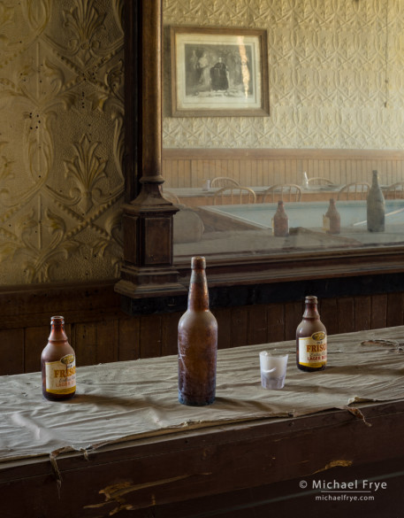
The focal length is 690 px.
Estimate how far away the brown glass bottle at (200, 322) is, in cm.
154.1
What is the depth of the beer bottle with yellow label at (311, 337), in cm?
180.3
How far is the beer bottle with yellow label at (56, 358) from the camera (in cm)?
154.8
